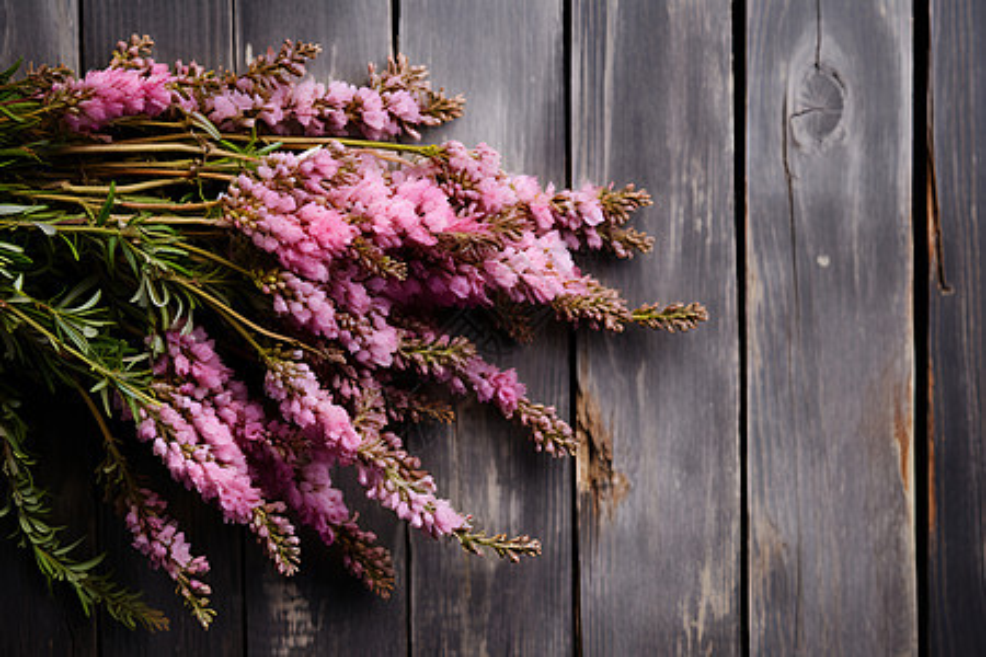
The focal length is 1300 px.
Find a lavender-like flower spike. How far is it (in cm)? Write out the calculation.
Position in the image: (167, 550)
Endpoints: (130, 491), (211, 620)
Size in the image = √((211 - 130)² + (620 - 491)²) = 152 px
True size ≈ 8.2 cm
Distance from the camera = focal length × true size / size in the image = 1300 × 8.2 / 152 = 70.1 cm
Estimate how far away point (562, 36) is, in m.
0.79
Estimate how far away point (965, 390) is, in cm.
80.8
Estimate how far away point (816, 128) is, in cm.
79.8
